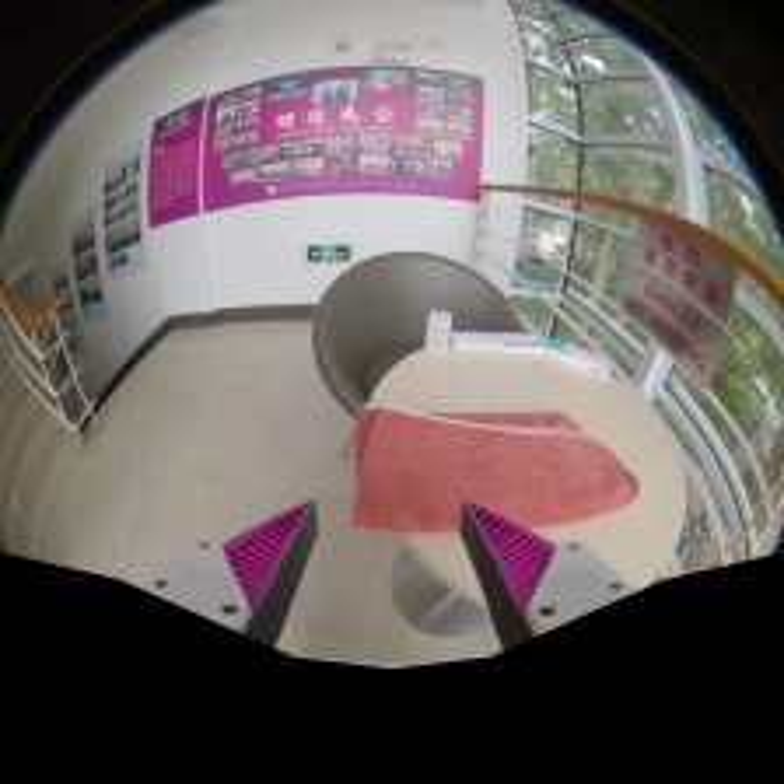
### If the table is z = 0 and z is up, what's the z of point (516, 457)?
2.2 cm.

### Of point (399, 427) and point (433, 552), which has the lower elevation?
Point (433, 552).

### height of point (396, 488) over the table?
1.8 cm.

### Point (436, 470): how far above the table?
2.1 cm.

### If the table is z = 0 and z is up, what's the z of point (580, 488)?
2.1 cm.

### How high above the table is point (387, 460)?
2.0 cm.

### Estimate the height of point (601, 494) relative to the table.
2.2 cm.

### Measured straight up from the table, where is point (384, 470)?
2.0 cm.

